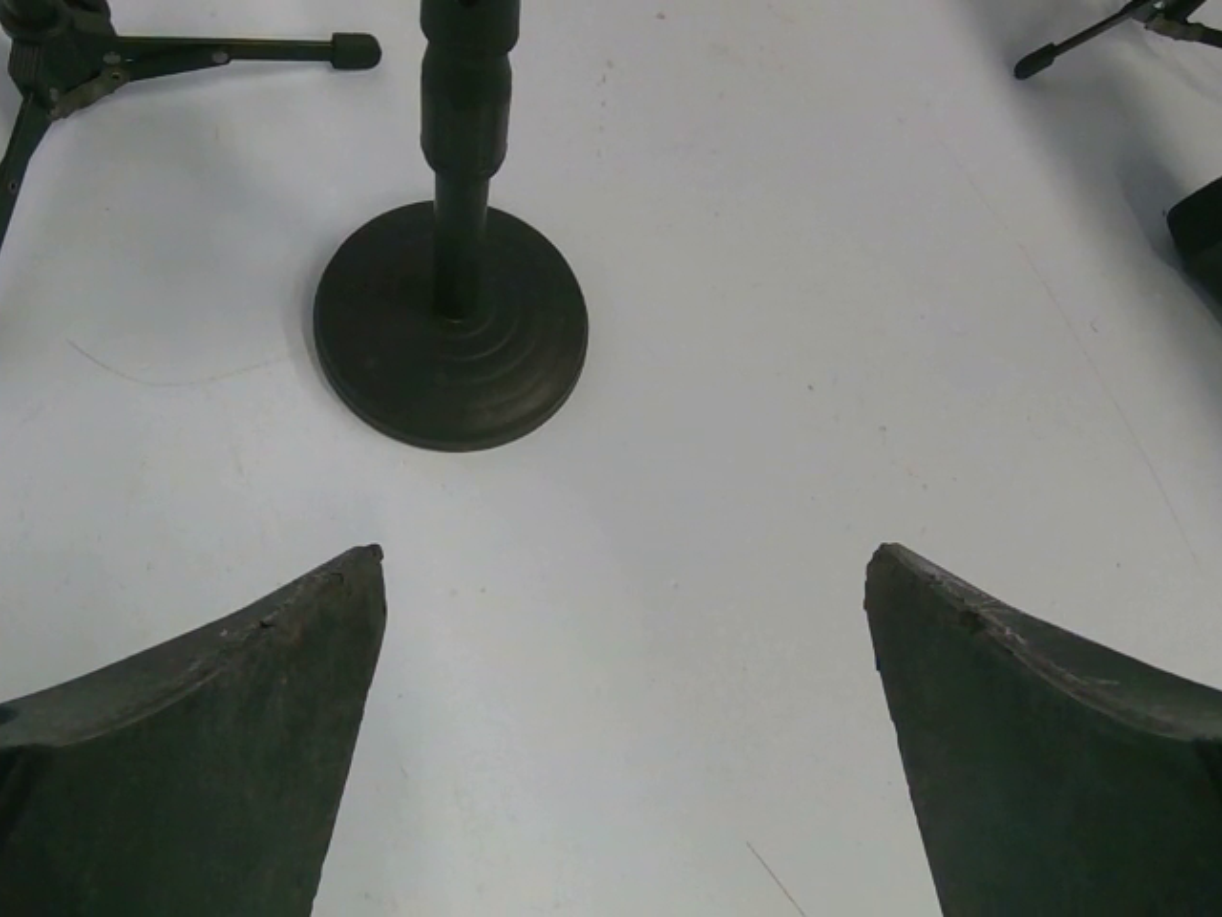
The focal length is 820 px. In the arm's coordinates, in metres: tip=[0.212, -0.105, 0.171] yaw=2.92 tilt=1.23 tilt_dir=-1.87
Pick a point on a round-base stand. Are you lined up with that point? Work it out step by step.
Round-base stand: at (457, 386)
Going straight down, the gripper lands at: (534, 666)
Error right in the picture ≈ -0.035 m
Error up in the picture ≈ 0.104 m
Picture right, in the arm's axes = (cos(yaw), sin(yaw)) = (cos(2.92), sin(2.92)) = (-0.976, 0.220)
Picture up, in the arm's axes = (-sin(yaw), cos(yaw)) = (-0.220, -0.976)
Move = error right × picture right + error up × picture up = -0.035 × (-0.976, 0.220) + 0.104 × (-0.220, -0.976) = (0.011, -0.109) m
Target = tip + move = (0.212, -0.105) + (0.011, -0.109) = (0.223, -0.214) m
Length of the move = √(0.011² + (-0.109)²) = 0.110 m
Lined up (within 0.02 m)? 0.110 ≥ 0.02, so no
